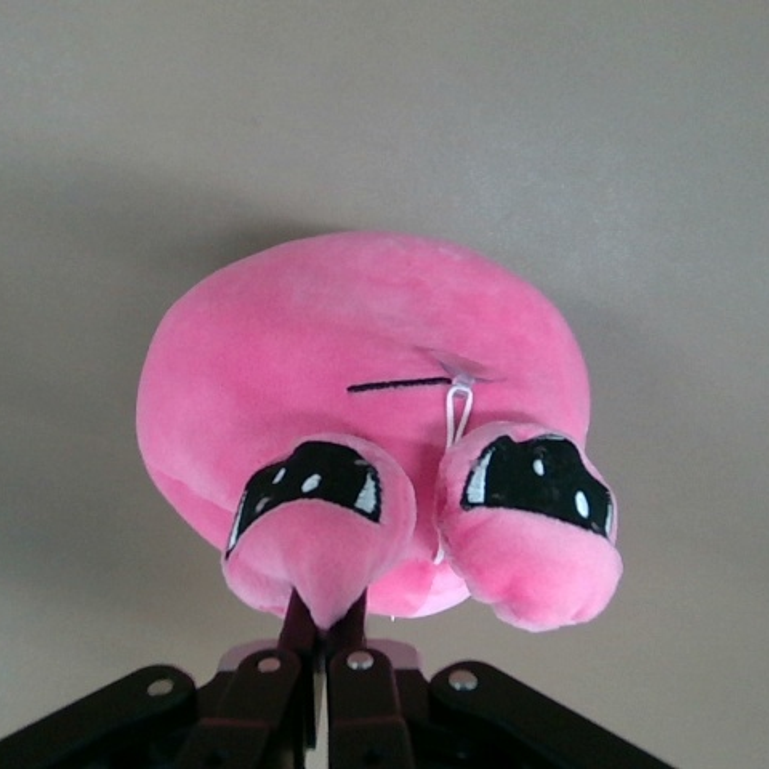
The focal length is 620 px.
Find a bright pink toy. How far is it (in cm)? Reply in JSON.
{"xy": [364, 399], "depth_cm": 20.0}
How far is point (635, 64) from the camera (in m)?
0.326
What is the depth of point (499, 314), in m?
0.232
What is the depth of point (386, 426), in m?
0.194
